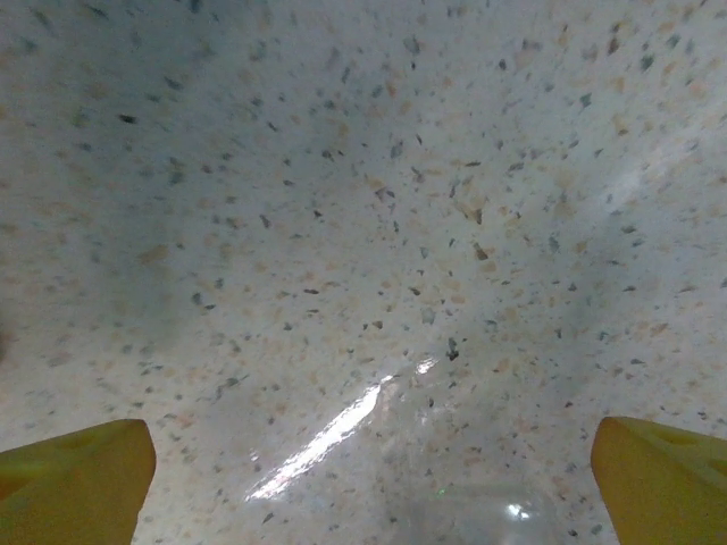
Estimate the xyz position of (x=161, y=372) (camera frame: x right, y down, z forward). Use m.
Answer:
(-0.053, 0.025, 0.115)

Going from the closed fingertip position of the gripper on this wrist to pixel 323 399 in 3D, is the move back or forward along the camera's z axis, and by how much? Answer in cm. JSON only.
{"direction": "forward", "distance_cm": 2.4}

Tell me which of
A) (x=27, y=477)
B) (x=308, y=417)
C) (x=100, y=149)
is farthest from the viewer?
(x=308, y=417)

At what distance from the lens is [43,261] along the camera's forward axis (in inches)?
4.16

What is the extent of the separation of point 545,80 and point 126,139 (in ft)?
0.301

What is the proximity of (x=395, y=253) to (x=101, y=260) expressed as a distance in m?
0.070

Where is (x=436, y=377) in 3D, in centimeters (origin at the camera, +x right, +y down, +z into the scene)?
(1.9, 2.6, 11.5)

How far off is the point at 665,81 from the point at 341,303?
0.282ft

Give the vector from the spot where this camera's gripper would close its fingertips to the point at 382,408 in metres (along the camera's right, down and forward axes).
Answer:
(0.003, 0.000, 0.025)

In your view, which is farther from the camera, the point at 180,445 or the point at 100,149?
the point at 180,445

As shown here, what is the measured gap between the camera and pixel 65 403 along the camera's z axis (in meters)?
0.118

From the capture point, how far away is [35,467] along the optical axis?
7.0cm

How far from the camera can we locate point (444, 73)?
0.306ft

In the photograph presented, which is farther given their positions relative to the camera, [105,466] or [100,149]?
[100,149]

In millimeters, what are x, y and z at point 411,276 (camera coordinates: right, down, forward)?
(11, 0, 107)

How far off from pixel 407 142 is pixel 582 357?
0.230ft

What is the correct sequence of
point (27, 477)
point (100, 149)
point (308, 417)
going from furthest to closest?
point (308, 417)
point (100, 149)
point (27, 477)

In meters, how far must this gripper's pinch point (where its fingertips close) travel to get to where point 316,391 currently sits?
0.028

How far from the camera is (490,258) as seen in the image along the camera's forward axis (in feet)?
0.346

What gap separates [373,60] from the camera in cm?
9.2

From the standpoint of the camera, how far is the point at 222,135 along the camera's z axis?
0.097 meters

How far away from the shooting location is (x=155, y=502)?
5.02 inches

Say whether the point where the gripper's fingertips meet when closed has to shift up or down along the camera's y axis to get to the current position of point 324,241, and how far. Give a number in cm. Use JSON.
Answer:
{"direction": "up", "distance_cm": 4.3}

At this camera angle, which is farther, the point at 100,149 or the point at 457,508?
the point at 457,508

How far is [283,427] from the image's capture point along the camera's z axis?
0.120m

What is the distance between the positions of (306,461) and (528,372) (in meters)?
0.065

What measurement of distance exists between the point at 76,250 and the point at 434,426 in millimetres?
100
